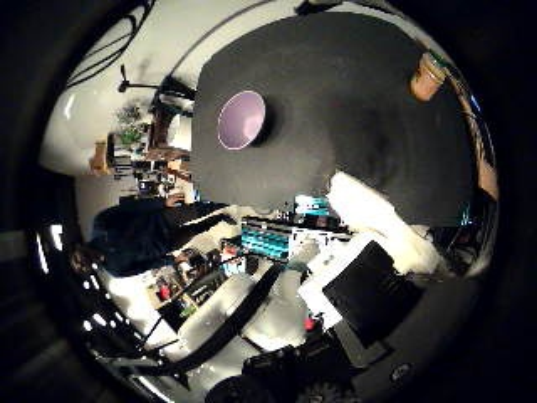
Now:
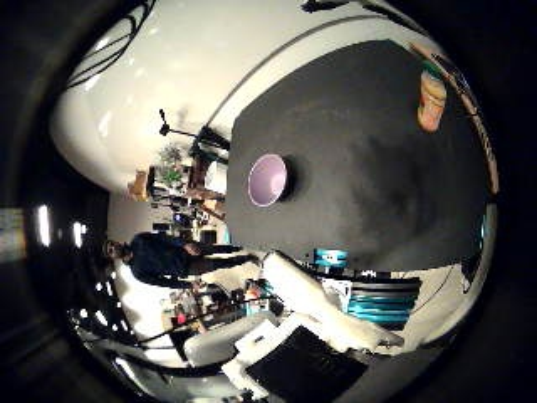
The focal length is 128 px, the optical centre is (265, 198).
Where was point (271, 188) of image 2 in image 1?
[244, 130]
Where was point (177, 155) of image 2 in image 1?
[136, 114]
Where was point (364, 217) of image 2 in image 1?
[347, 164]
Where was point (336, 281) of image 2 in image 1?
[315, 231]
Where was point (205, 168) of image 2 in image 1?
[167, 123]
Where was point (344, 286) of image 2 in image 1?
[324, 236]
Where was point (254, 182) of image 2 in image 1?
[225, 122]
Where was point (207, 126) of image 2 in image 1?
[171, 75]
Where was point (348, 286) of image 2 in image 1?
[327, 236]
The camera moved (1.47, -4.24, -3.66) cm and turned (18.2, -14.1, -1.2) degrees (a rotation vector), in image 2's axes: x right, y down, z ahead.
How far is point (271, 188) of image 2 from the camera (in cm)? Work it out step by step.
Same point in image 1: (244, 130)
Lens distortion: too large to triangulate
Depth by eye ≈ 48.8 cm
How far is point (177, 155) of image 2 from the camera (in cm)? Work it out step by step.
Same point in image 1: (136, 114)
Lens distortion: too large to triangulate
Depth by eye ≈ 119.6 cm
